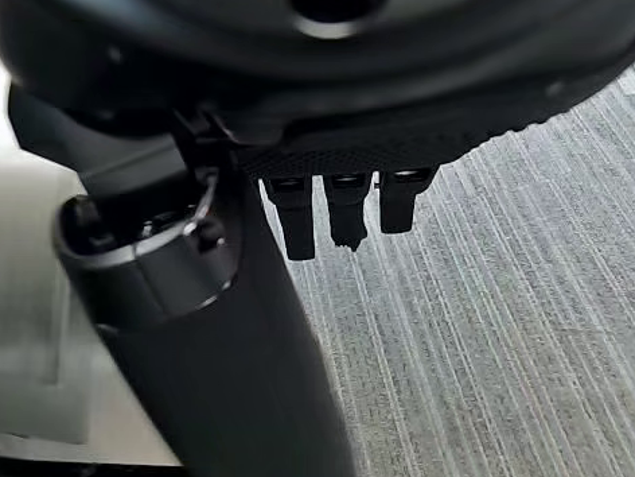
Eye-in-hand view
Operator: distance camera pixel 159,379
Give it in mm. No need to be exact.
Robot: 61
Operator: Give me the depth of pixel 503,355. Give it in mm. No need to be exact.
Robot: 566
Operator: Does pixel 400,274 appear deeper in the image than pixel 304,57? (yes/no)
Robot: yes
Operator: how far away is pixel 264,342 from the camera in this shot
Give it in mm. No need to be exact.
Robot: 65
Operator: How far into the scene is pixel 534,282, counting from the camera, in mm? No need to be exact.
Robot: 618
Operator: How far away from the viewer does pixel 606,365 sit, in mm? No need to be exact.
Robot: 545
